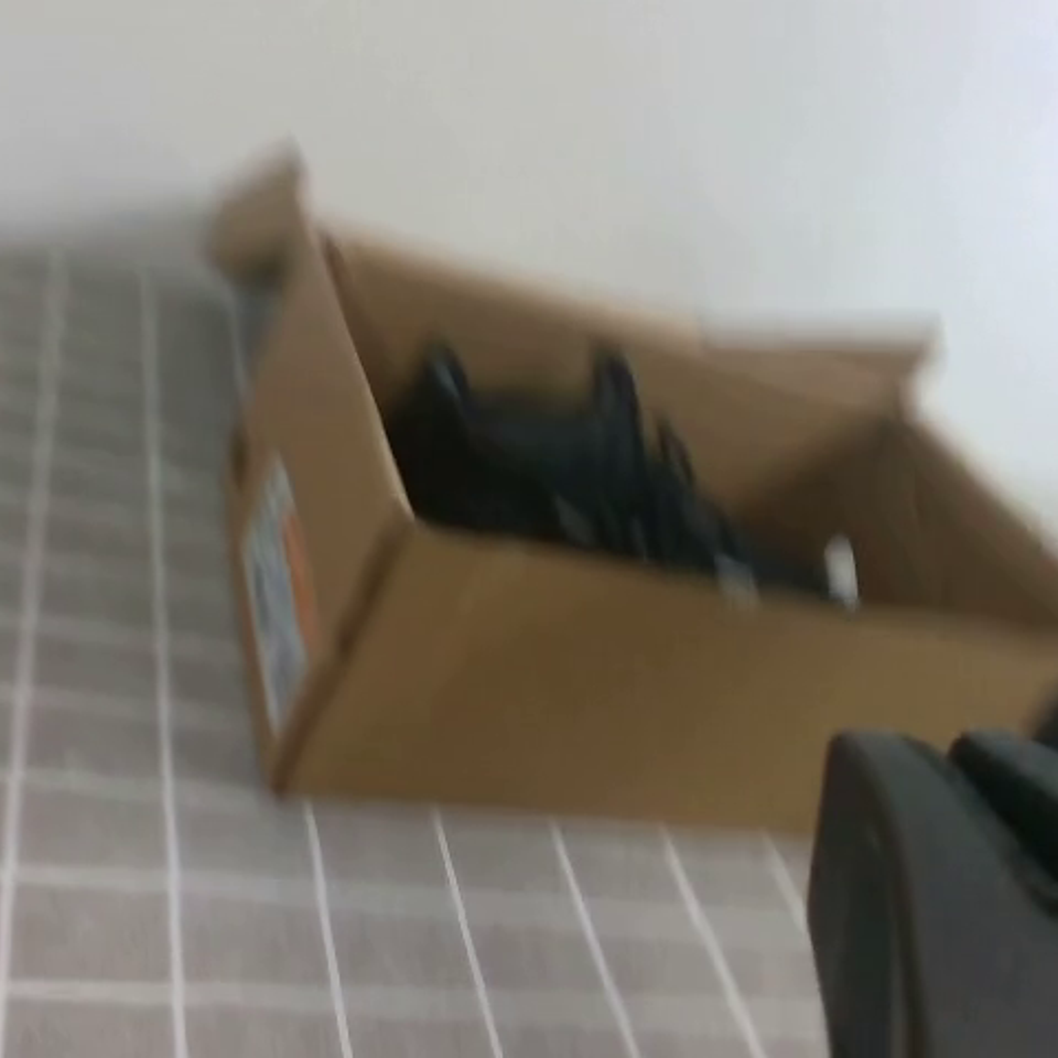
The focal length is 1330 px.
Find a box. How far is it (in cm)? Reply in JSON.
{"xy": [435, 662], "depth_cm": 41.7}
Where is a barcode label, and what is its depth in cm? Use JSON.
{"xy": [278, 567], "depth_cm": 47.5}
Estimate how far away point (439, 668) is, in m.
0.42
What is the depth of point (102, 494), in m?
0.56
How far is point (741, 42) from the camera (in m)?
0.72
